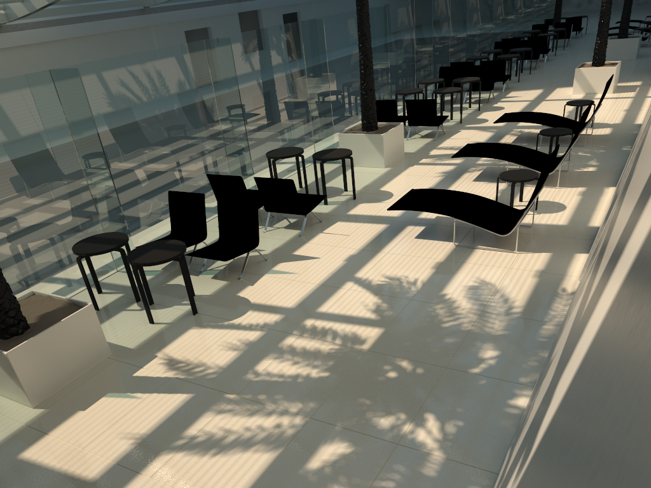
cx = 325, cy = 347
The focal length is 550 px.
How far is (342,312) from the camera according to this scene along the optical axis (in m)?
6.33

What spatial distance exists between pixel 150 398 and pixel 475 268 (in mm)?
4157

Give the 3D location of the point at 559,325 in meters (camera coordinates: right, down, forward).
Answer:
(2.38, -0.23, 5.65)

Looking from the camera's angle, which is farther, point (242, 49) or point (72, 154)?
point (242, 49)

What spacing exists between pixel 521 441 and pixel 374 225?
6.68 metres

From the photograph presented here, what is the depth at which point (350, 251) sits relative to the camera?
777cm

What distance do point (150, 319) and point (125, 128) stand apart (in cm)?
301

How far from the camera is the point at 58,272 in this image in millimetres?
7219

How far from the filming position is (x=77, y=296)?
746 centimetres

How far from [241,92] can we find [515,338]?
6787 millimetres

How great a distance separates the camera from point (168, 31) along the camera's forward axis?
22407 millimetres

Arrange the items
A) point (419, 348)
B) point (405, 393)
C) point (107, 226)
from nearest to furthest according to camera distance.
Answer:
point (405, 393) → point (419, 348) → point (107, 226)

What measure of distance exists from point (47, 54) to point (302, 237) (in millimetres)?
15649

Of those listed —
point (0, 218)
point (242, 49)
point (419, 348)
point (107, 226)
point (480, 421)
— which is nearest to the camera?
point (480, 421)

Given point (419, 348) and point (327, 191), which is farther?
point (327, 191)

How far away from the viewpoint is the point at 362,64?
10.6m

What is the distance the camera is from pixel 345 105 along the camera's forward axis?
1259 cm

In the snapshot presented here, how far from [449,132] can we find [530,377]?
9.65 meters

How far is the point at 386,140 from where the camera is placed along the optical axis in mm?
10873

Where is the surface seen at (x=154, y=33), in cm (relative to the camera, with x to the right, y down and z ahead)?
(-677, -1240, 2189)

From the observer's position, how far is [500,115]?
13.9 meters

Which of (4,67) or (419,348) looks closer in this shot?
(419,348)

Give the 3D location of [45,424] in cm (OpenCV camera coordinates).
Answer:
(-260, 72, 514)
